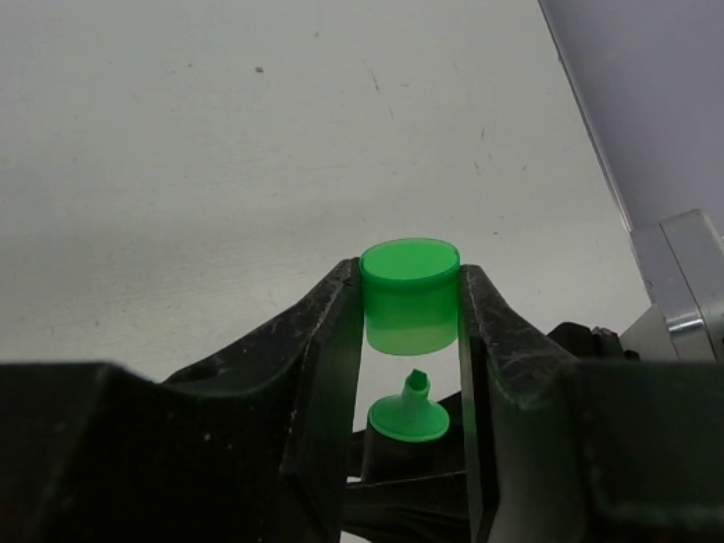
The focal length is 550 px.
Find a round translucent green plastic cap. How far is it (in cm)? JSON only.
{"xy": [409, 275], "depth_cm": 13.4}
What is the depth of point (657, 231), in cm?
16.6
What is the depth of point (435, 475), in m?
0.19
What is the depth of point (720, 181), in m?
0.61
